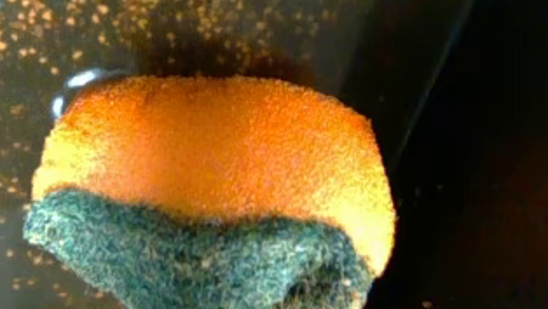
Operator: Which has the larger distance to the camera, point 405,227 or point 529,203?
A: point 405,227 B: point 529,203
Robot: A
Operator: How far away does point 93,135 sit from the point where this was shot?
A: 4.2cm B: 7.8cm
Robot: B
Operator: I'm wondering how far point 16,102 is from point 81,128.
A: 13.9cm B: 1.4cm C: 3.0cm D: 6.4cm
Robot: B
